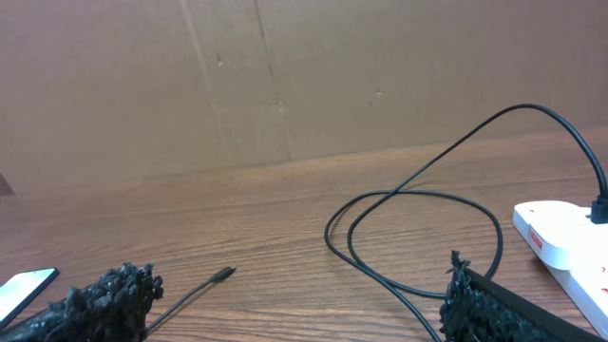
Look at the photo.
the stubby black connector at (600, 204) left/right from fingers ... Right 26.2 cm.
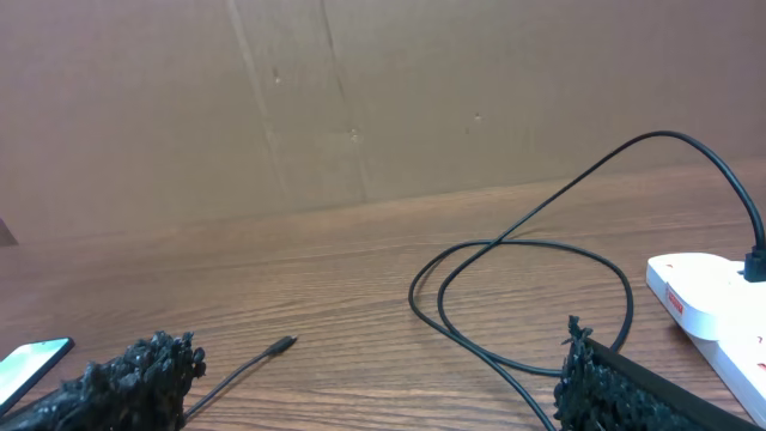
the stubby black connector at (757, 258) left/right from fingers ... Right 26.2 cm.
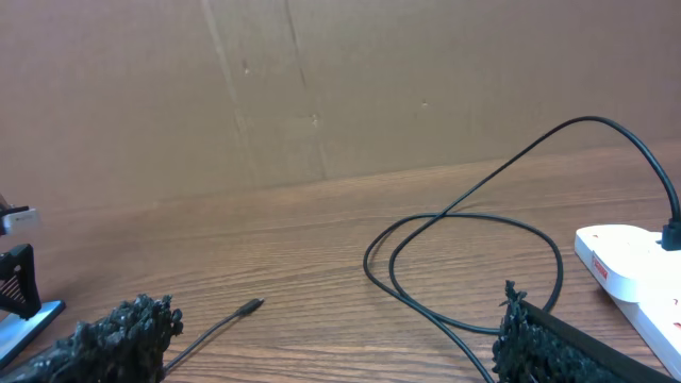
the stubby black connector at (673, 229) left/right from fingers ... Right 25.9 cm.
